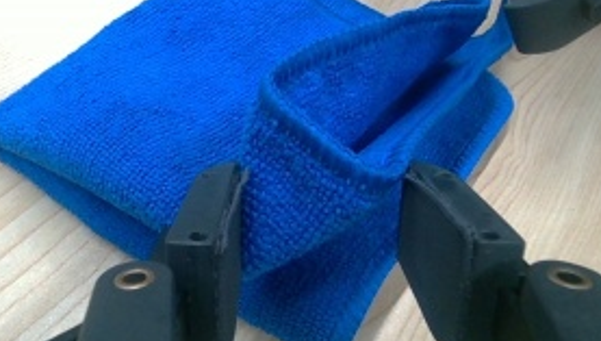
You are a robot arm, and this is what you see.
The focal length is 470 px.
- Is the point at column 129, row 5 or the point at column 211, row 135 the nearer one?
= point at column 211, row 135
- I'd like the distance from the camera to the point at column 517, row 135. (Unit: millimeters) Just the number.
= 198
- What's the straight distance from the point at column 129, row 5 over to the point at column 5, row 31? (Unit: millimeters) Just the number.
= 56
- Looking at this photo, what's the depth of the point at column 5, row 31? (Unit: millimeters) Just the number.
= 202
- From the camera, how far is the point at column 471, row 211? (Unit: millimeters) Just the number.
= 80
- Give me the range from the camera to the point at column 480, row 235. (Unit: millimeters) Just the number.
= 74
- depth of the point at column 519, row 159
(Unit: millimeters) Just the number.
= 190
